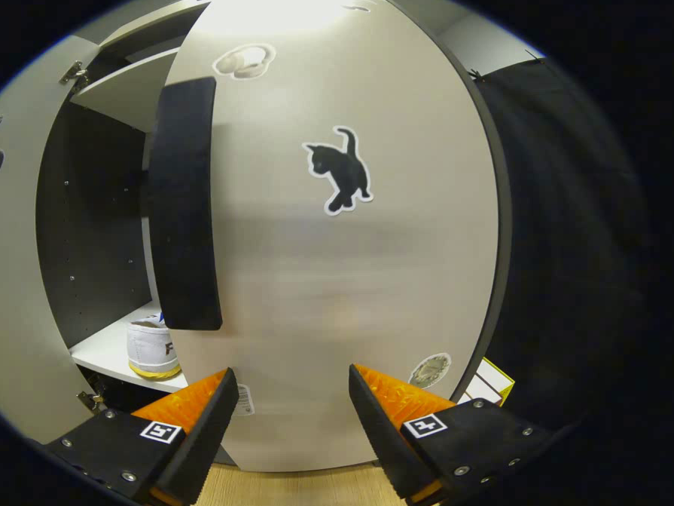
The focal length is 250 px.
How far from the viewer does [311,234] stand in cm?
13.6

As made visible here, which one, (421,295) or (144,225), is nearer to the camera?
(421,295)

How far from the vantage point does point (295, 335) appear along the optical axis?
0.143 m

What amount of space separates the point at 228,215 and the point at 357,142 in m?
0.092

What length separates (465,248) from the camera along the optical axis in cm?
16.3

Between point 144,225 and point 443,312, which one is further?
point 144,225

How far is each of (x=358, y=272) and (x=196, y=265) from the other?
93mm

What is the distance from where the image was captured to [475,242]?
0.165m

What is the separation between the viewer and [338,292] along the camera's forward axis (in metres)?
0.145

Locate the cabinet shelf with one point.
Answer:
[113,350]

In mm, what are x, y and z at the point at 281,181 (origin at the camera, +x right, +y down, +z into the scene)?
(-30, -46, 127)

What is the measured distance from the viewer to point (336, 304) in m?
0.146

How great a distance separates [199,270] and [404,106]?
0.583 feet

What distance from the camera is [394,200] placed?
144 mm

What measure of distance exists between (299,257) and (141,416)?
0.130m

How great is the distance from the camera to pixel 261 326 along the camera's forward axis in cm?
13.7

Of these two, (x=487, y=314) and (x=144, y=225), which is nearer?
(x=487, y=314)

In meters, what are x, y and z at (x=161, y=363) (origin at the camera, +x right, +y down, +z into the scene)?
(-0.187, 0.143, 0.185)
